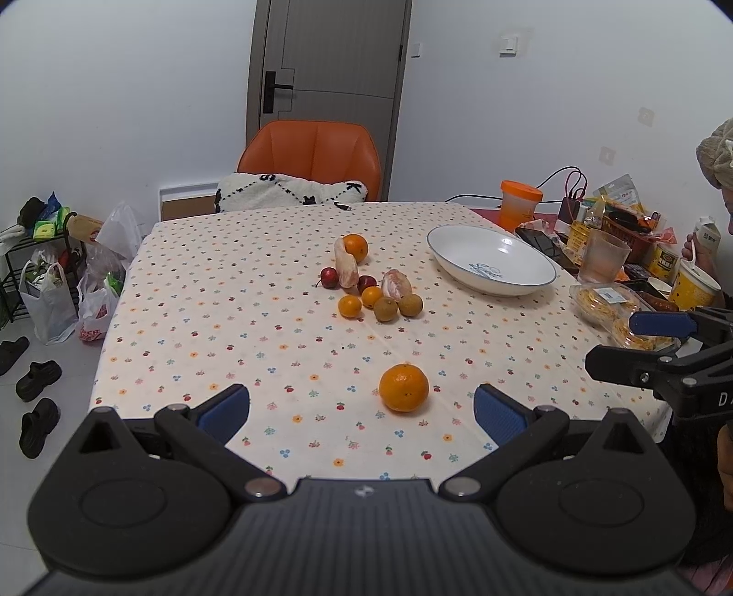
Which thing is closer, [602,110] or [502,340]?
[502,340]

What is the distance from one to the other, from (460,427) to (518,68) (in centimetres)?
138.2

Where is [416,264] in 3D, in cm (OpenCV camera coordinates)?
(7.8, -6.4, 50.9)

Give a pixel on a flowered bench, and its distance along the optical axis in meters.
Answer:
(220, 321), 0.347 meters

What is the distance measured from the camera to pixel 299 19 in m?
1.301

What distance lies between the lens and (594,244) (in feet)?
1.631

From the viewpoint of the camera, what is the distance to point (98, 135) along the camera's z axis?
119.5 cm

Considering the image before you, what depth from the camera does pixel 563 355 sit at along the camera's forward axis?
14.11 inches

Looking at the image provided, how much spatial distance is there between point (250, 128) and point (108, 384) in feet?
5.593

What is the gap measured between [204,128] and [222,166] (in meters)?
0.242

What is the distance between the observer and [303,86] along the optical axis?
1.543 metres

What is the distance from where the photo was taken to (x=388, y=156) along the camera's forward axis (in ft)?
6.479

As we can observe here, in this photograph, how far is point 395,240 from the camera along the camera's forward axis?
1.903ft

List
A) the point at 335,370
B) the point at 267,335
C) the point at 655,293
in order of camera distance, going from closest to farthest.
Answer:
the point at 335,370 → the point at 267,335 → the point at 655,293

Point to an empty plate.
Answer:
(493, 268)

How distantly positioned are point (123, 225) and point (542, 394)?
1.742 m

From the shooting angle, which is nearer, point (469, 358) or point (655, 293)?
point (469, 358)

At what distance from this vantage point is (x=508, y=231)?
731mm

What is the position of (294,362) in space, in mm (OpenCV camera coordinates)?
(-65, 51, 311)
